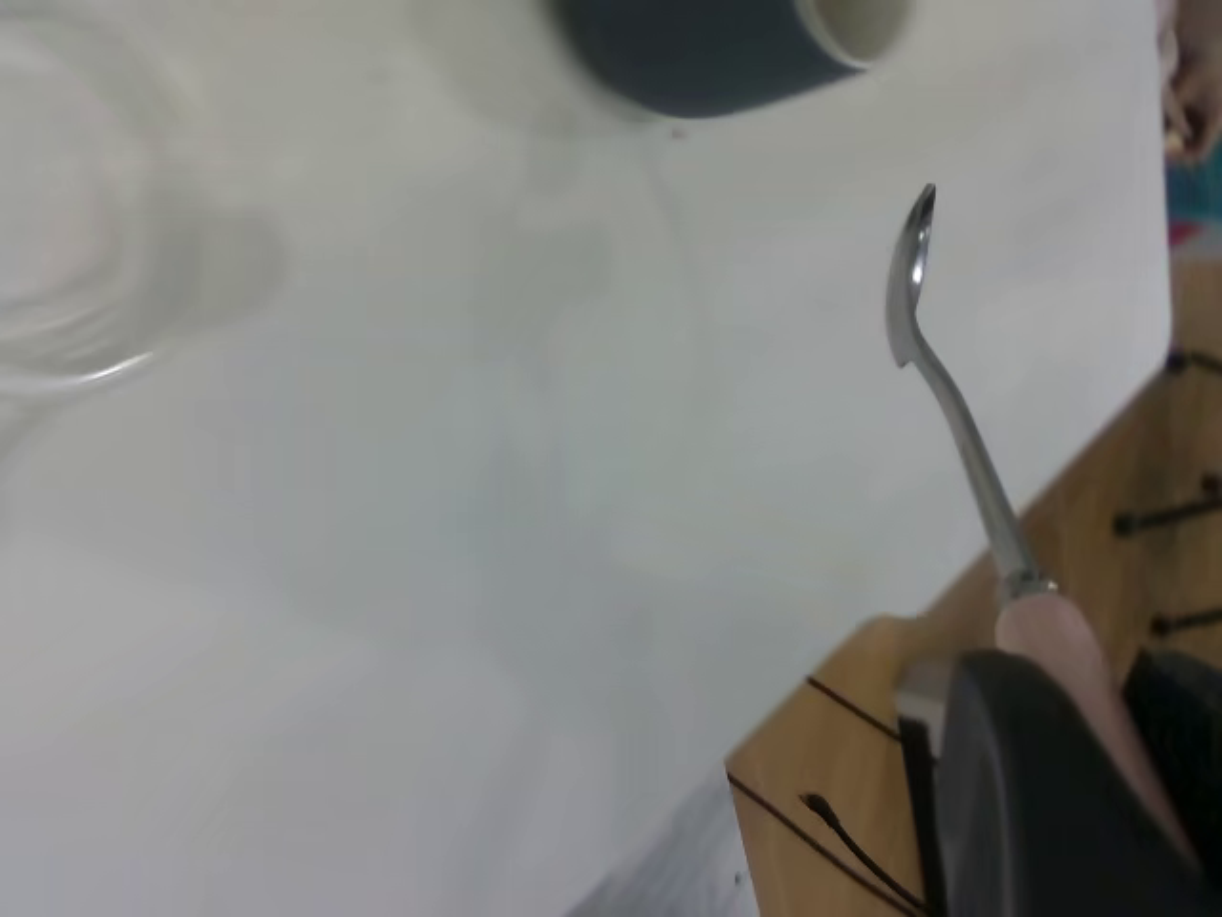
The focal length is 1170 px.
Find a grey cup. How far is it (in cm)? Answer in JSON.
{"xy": [736, 48], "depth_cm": 34.0}
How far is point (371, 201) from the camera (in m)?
0.33
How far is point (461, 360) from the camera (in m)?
0.36
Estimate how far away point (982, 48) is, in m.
0.59
